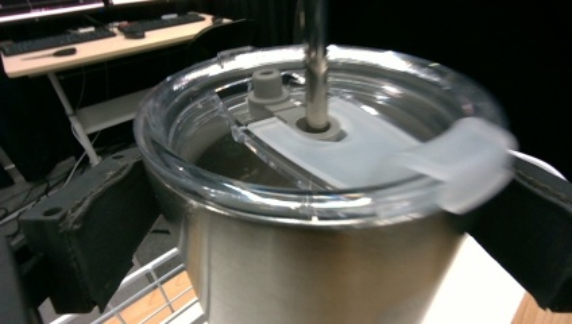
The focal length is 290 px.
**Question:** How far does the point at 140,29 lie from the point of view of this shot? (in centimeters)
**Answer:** 151.3 centimeters

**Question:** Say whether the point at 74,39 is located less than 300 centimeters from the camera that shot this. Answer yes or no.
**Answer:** yes

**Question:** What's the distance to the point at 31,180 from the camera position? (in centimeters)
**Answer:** 174.3 centimeters

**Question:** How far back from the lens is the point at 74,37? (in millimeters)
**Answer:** 1399 millimeters

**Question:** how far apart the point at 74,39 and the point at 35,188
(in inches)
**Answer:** 37.0 inches

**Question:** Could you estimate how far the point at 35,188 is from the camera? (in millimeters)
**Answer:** 1713 millimeters

